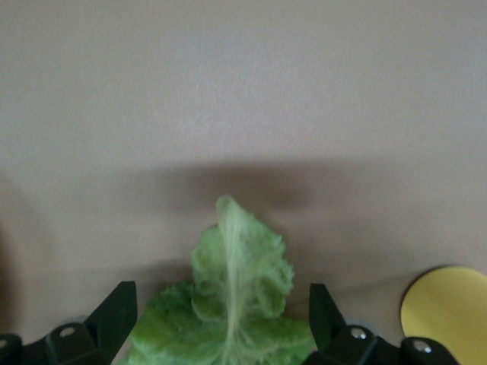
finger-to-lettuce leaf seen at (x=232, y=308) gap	13 mm
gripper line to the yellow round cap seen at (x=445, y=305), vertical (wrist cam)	down 6 mm
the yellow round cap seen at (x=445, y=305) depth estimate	159 mm
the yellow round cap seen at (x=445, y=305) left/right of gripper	right
